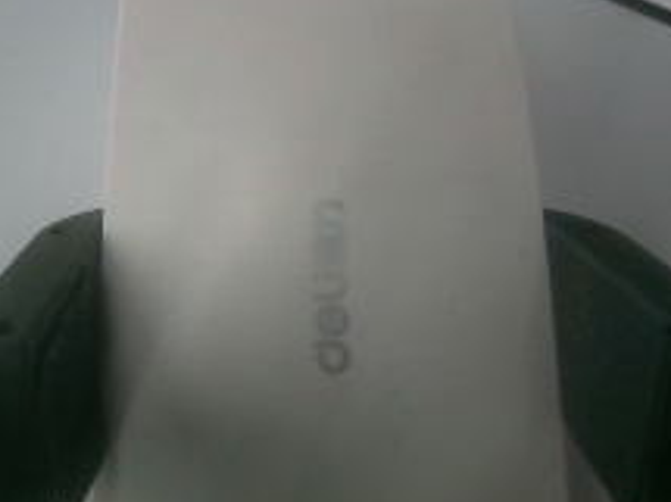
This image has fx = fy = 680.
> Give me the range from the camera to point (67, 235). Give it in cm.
~9 cm.
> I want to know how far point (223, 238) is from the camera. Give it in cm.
~9 cm.
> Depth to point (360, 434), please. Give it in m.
~0.08 m.
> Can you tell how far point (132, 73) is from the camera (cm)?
~9 cm.
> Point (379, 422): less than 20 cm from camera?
Yes.
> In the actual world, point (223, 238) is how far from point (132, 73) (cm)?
~3 cm.
